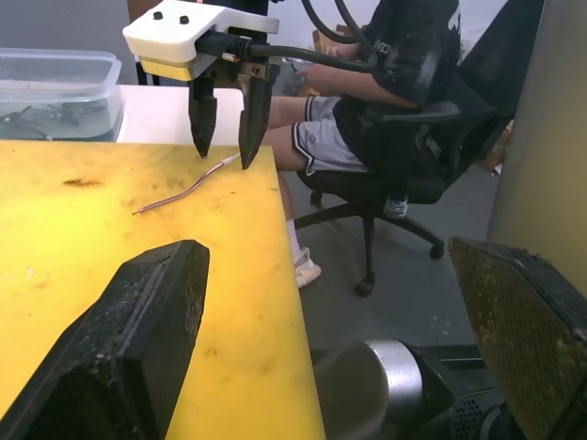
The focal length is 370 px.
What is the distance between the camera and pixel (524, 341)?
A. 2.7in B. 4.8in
A
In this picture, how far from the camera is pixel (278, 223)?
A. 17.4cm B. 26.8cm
B
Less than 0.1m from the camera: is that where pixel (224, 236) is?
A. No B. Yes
A
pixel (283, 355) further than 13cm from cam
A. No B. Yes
B
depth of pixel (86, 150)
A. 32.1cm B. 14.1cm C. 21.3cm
A
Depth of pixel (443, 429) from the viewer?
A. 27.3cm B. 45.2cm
A
